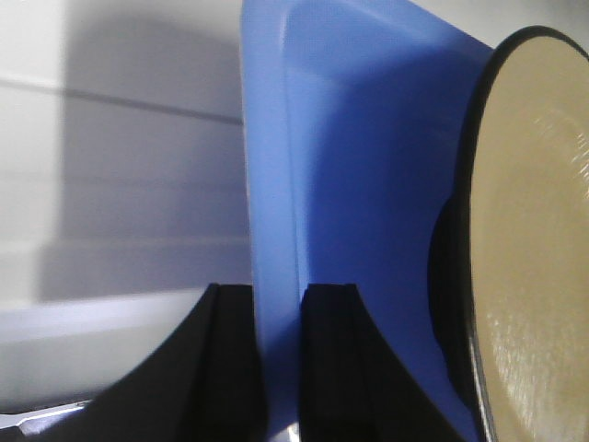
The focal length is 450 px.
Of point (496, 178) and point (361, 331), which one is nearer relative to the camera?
point (361, 331)

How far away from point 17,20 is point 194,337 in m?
0.18

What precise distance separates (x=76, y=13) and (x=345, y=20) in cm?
13.2

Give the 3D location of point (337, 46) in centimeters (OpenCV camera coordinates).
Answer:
(1.9, -5.6, 16.3)

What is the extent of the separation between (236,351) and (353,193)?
109 millimetres

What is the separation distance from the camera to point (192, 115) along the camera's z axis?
0.782 feet

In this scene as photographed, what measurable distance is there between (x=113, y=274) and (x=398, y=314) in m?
0.13

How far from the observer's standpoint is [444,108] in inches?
7.95

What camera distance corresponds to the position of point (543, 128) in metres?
0.20

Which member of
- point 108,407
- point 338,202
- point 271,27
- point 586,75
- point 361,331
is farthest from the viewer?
point 586,75

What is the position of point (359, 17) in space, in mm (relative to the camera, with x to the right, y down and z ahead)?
(25, -63, 154)

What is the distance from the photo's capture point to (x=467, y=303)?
0.355ft

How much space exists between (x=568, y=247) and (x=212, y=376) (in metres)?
0.20

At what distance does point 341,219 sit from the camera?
0.18 meters

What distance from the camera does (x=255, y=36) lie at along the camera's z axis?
11.9cm

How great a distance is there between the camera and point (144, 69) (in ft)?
0.74

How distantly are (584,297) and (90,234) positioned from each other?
233mm

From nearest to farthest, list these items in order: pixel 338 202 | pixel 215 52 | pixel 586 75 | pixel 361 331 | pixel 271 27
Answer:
pixel 361 331
pixel 271 27
pixel 338 202
pixel 586 75
pixel 215 52

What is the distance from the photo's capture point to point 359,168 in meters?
0.19

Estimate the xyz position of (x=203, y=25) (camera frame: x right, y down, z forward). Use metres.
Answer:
(-0.044, -0.097, 0.248)

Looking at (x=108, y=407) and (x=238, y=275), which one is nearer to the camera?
(x=108, y=407)

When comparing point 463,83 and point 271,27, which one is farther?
point 463,83

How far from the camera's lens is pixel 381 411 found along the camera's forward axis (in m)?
0.07
